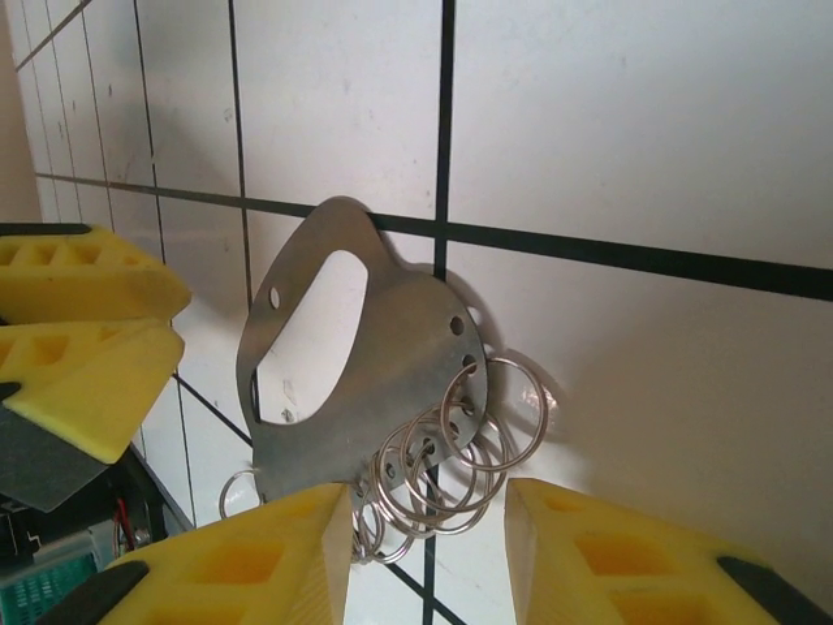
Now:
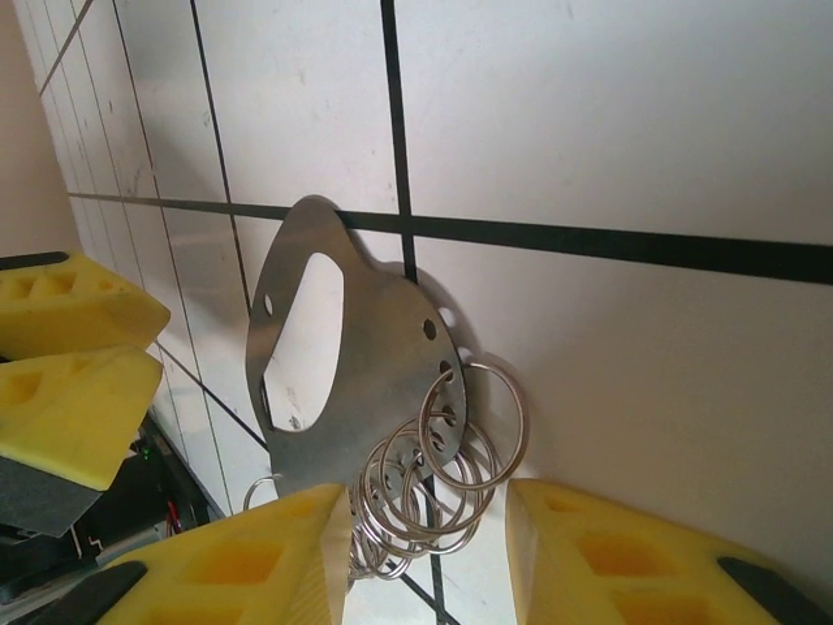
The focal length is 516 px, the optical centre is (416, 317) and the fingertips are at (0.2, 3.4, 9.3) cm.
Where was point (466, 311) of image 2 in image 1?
[492, 311]
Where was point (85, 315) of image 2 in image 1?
[106, 287]
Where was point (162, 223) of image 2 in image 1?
[155, 211]
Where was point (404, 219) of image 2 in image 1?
[439, 225]
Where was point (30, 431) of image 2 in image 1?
[52, 394]
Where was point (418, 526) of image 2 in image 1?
[418, 513]
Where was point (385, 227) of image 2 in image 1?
[418, 230]
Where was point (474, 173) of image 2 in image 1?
[516, 189]
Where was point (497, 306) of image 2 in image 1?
[526, 308]
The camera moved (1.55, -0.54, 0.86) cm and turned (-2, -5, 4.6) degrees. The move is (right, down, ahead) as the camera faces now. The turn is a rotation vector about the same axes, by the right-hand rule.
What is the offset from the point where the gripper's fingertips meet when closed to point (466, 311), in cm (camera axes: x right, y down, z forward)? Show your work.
In image 1: (492, 311)
Lens distortion: small
Corrected for the turn = (492, 311) rotated by (2, 5, -4.6) degrees = (537, 285)
Parallax in x = 537 - 466 = 71 px
Pixels from centre = 537 - 416 = 121 px
Depth = (focal length * move right - pixels from centre * move ahead) / parallax = (516 * 1.55 - 121 * 0.86) / 71 = (799.8 - 104.06) / 71 = 695.74 / 71 = 9.8 cm
Right of the camera = (x - centre x) * depth / focal length = (466 - 416) * 9.8 / 516 = 0.9 cm
Down from the camera = (y - centre y) * depth / focal length = (311 - 317) * 9.8 / 516 = -0.1 cm
From the fingertips = (right, down, depth) - fingertips = (0.9, -0.1, 9.8) - (0.2, 3.4, 9.3) = (0.7, -3.5, 0.5) cm
Would the fingertips close on that exact spot? no
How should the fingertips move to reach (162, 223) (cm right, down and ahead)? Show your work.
In image 1: (155, 211)
Lens distortion: small
Corrected for the turn = (155, 211) rotated by (2, 5, -4.6) degrees = (200, 216)
Parallax in x = 200 - 162 = 38 px
Pixels from centre = 200 - 416 = -216 px
Depth = (focal length * move right - pixels from centre * move ahead) / parallax = (516 * 1.55 - (-216) * 0.86) / 38 = (799.8 - (-185.76)) / 38 = 985.56 / 38 = 25.9 cm
Right of the camera ≈ -12.9 cm
Down from the camera ≈ -4.8 cm
From the fingertips = (right, down, depth) - fingertips = (-12.9, -4.8, 25.9) - (0.2, 3.4, 9.3) = (-13.1, -8.2, 16.6) cm
Would the fingertips close on that exact spot? no
